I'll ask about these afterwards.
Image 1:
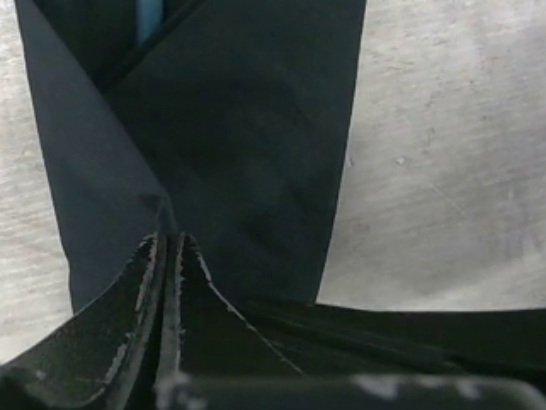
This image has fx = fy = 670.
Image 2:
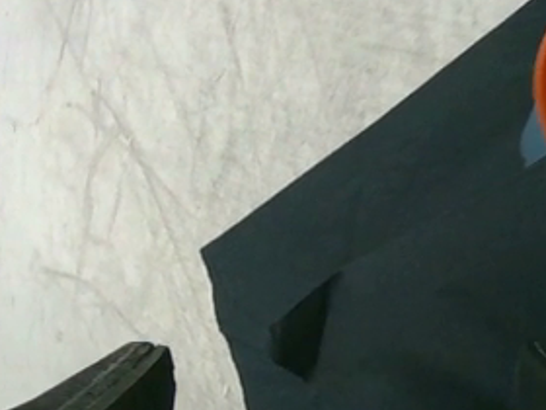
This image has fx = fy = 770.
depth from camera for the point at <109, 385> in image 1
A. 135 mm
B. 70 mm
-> B. 70 mm
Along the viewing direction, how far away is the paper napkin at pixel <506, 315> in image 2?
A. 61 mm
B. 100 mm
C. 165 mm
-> C. 165 mm
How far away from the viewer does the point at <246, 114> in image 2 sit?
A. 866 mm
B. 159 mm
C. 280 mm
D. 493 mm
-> C. 280 mm
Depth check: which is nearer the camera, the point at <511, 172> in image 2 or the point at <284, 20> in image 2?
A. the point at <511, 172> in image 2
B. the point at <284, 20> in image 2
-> A. the point at <511, 172> in image 2
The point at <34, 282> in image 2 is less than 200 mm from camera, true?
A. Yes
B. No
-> B. No
